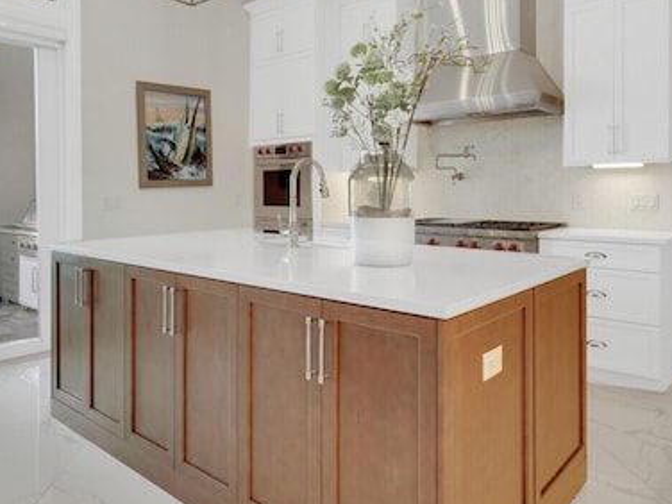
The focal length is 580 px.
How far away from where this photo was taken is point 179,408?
211 cm

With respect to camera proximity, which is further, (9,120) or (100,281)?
(9,120)

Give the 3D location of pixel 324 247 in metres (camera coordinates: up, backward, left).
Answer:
(0.02, -2.49, 0.05)

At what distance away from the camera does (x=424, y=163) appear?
491 centimetres

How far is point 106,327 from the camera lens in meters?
2.47

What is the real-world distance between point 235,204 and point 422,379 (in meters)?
4.18

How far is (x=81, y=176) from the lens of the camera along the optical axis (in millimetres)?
4160

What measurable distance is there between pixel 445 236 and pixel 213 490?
2.49 meters

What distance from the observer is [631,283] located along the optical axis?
3.42m

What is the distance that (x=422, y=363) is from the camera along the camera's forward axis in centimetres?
140

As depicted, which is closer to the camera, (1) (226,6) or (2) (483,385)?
(2) (483,385)

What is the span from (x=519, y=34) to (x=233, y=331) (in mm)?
3138

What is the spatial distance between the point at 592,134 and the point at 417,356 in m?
2.93

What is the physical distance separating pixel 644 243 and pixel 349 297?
2.50 m

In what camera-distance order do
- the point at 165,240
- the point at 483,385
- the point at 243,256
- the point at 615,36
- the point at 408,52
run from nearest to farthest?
the point at 483,385, the point at 243,256, the point at 165,240, the point at 615,36, the point at 408,52

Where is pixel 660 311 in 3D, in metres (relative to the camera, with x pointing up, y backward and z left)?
(-0.33, -3.35, -1.84)

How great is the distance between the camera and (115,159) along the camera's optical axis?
14.4 ft

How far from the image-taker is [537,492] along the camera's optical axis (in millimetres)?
1858

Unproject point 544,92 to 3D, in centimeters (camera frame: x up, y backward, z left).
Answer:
(102, -365, -132)

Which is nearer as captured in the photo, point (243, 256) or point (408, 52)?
point (243, 256)

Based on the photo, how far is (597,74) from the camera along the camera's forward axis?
3672 millimetres

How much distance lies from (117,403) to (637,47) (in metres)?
3.50

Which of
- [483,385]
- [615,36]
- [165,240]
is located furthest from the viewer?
[615,36]
